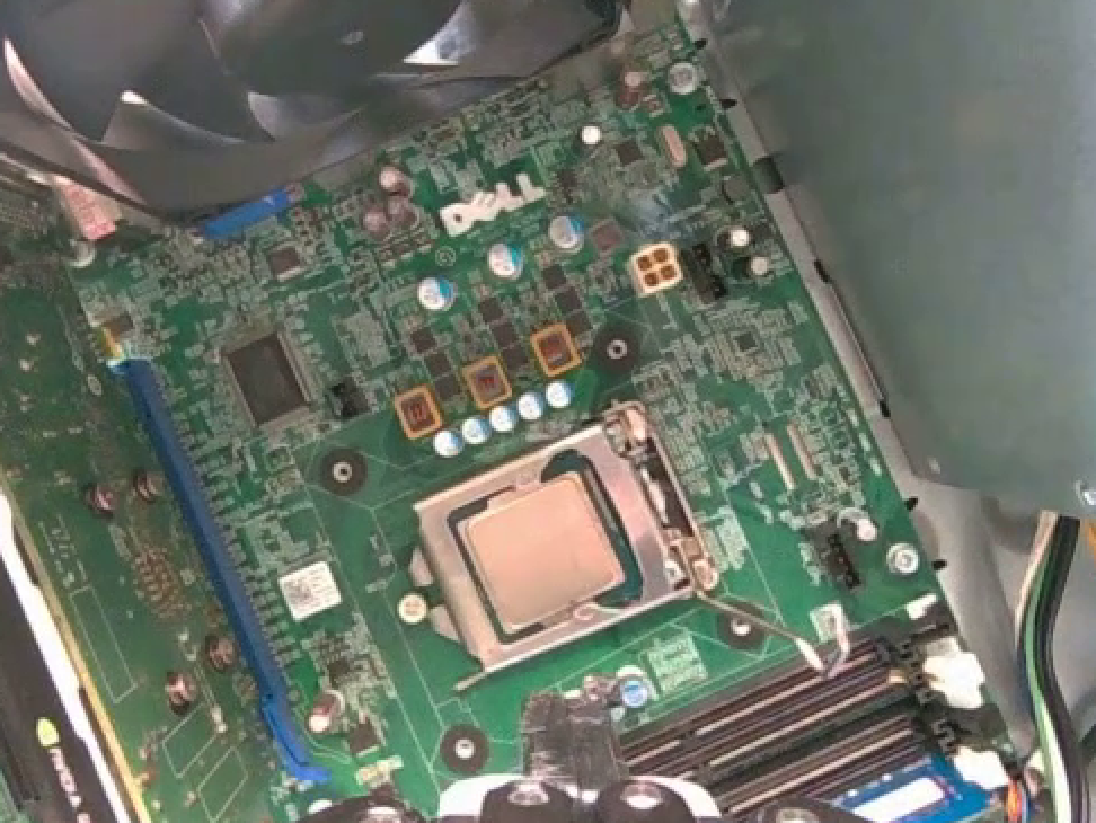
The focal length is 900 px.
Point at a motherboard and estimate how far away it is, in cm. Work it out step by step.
Position in the image: (474, 425)
Edges: (34, 570), (872, 439)
Size in pixels = √((872 − 34)² + (570 − 439)²) = 848 px
True size ≈ 18.7 cm
Depth = focal length × true size / size in pixels = 900 × 18.7 / 848 = 19.8 cm
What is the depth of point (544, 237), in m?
0.225
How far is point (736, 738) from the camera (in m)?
0.216
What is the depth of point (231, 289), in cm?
22.7
